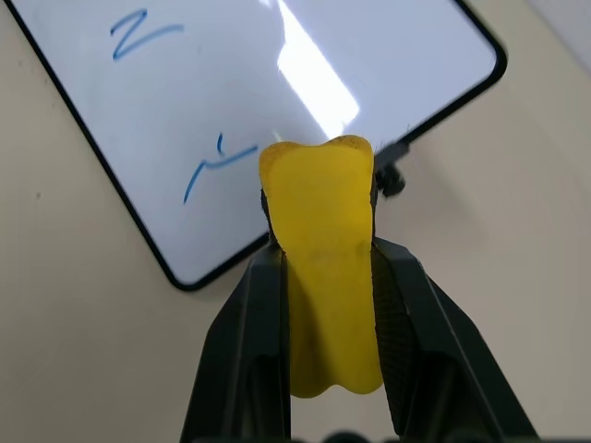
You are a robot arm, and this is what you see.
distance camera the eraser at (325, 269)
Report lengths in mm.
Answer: 90 millimeters from the camera.
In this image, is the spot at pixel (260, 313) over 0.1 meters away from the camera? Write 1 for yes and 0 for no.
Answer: 0
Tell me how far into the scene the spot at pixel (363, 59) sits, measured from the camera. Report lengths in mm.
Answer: Close to 184 millimeters.
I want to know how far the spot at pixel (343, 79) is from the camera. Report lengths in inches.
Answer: The camera is 7.4 inches from the spot at pixel (343, 79).
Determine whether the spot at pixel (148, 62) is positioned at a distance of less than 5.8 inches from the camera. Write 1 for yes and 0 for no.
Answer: 0
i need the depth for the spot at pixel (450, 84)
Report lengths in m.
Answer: 0.172 meters, roughly.
